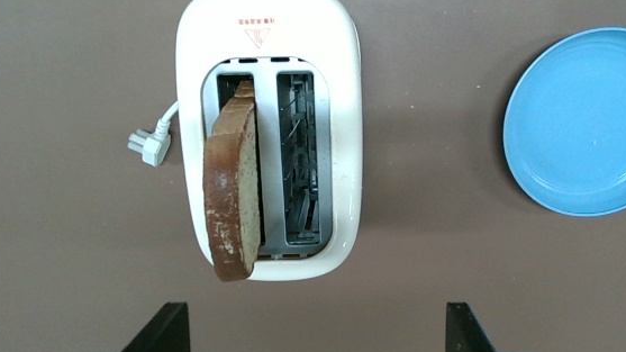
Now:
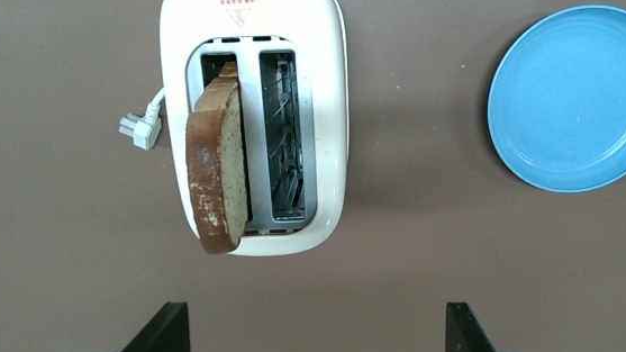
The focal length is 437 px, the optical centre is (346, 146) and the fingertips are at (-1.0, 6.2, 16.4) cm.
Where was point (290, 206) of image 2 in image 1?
[303, 228]
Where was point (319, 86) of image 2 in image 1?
[337, 108]
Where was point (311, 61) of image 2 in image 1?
[330, 83]
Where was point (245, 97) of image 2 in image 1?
[261, 118]
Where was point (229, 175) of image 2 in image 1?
[245, 200]
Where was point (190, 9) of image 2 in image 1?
[208, 28]
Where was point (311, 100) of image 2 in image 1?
[329, 123]
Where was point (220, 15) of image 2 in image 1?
[238, 35]
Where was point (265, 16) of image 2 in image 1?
[284, 36]
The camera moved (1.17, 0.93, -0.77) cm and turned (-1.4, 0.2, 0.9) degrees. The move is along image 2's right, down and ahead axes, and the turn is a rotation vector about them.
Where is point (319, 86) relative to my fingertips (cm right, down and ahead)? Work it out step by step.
Match in image 1: (337, 108)
Lens distortion: small
Corrected for the turn = (337, 108) rotated by (1.4, -0.2, -0.9) degrees = (335, 97)
Parallax in x = 335 - 319 = 16 px
Pixels from centre = 335 - 346 = -11 px
Depth = (focal length × move right - pixels from centre × move ahead) / parallax = (437 × 1.17 - (-11) × (-0.77)) / 16 = (511.29 - 8.47) / 16 = 502.82 / 16 = 31.4 cm
Right of the camera = (x - centre x) × depth / focal length = (319 - 346) × 31.4 / 437 = -1.9 cm
Down from the camera = (y - centre y) × depth / focal length = (86 - 146) × 31.4 / 437 = -4.3 cm
Offset = (right, down, depth) - fingertips = (-1.9, -4.3, 31.4) - (-1.0, 6.2, 16.4) = (-0.9, -10.5, 15.0) cm
Between the fingers? no
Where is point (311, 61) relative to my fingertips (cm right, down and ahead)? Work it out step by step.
Match in image 1: (330, 83)
Lens distortion: small
Corrected for the turn = (330, 83) rotated by (1.4, -0.2, -0.9) degrees = (327, 72)
Parallax in x = 327 - 311 = 16 px
Pixels from centre = 327 - 346 = -19 px
Depth = (focal length × move right - pixels from centre × move ahead) / parallax = (437 × 1.17 - (-19) × (-0.77)) / 16 = (511.29 - 14.63) / 16 = 496.66 / 16 = 31.0 cm
Right of the camera = (x - centre x) × depth / focal length = (311 - 346) × 31.0 / 437 = -2.5 cm
Down from the camera = (y - centre y) × depth / focal length = (61 - 146) × 31.0 / 437 = -6.0 cm
Offset = (right, down, depth) - fingertips = (-2.5, -6.0, 31.0) - (-1.0, 6.2, 16.4) = (-1.5, -12.2, 14.6) cm
Between the fingers? no
